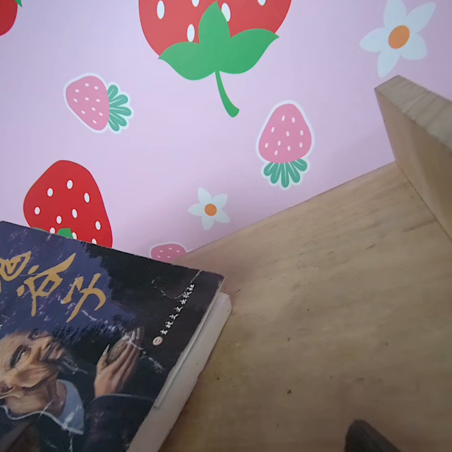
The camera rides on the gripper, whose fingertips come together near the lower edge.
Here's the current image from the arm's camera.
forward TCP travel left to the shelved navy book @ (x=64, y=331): 7.3 centimeters.
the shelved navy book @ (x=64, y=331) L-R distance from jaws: Left 7.0 centimeters.
